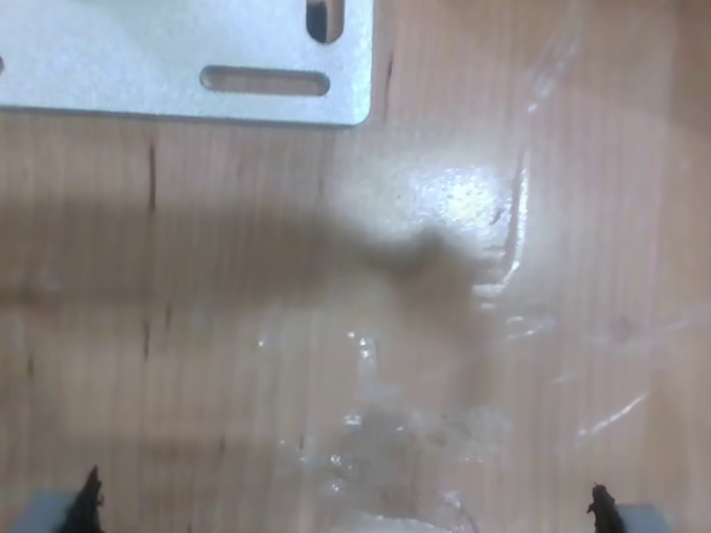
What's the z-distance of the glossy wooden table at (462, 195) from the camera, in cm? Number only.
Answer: 21.9
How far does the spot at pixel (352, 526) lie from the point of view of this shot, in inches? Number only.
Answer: 8.6
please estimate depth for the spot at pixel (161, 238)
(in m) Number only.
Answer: 0.208
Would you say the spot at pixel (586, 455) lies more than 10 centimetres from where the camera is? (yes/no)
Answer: Yes.
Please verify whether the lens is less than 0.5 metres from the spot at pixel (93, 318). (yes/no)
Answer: Yes.
